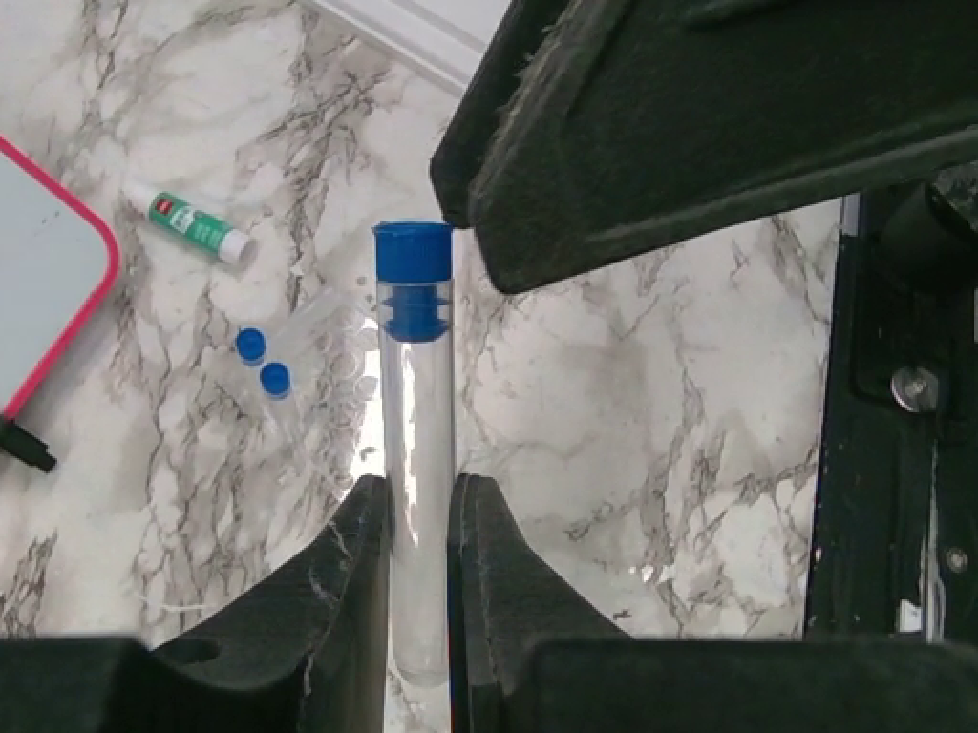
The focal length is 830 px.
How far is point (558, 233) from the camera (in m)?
0.100
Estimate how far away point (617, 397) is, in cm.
46.0
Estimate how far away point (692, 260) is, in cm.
49.9
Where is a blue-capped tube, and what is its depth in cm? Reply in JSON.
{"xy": [413, 243], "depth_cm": 13.0}
